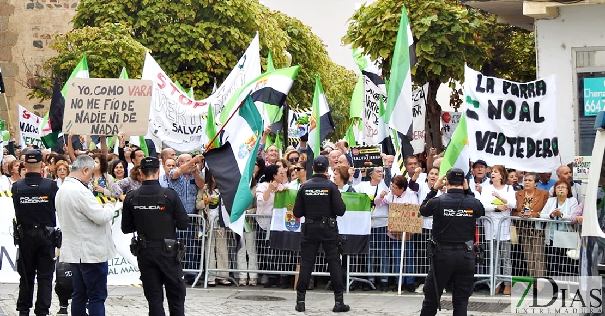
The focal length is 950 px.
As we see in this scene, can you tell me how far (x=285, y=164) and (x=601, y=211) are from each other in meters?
6.57

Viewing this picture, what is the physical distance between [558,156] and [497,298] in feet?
7.04

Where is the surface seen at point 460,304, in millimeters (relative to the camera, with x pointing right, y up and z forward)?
(1524, -1408, 9180)

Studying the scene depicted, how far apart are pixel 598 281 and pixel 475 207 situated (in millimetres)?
2340

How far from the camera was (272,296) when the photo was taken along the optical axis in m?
12.3

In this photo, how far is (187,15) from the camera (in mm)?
27656

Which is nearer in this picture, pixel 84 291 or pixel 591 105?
pixel 84 291

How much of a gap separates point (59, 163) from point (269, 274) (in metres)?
3.20

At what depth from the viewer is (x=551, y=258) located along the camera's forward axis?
11875 mm

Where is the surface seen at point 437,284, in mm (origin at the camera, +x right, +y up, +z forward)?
(1298, -1214, 9141)

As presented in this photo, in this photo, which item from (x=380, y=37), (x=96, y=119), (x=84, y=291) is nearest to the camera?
(x=84, y=291)

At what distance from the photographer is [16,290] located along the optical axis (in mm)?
12484

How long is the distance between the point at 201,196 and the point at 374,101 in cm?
455

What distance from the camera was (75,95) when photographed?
14281 millimetres

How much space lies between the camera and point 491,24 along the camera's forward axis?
64.4 ft

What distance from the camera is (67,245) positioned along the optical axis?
29.7 feet

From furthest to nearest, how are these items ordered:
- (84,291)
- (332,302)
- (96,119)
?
(96,119)
(332,302)
(84,291)

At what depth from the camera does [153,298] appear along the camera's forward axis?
29.5ft

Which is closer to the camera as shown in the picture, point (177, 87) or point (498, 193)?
point (498, 193)

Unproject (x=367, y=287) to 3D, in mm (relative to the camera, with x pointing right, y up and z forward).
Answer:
(863, -1738, 12750)

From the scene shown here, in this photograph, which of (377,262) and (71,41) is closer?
(377,262)

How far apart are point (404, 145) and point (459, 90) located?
11374mm

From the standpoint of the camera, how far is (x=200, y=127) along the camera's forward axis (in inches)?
627
